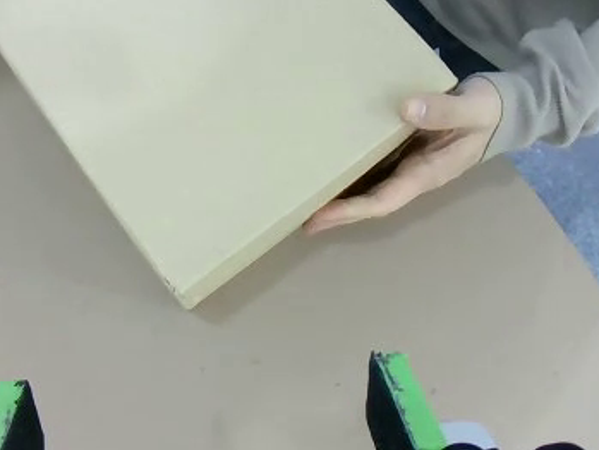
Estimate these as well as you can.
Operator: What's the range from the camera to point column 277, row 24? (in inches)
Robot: approximately 14.6 inches
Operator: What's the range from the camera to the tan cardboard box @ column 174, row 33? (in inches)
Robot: approximately 14.3 inches
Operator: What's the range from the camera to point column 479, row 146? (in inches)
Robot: approximately 15.7 inches
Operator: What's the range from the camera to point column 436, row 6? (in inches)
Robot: approximately 24.4 inches
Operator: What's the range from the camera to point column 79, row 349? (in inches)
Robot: approximately 17.0 inches
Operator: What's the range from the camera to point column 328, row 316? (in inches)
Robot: approximately 18.0 inches
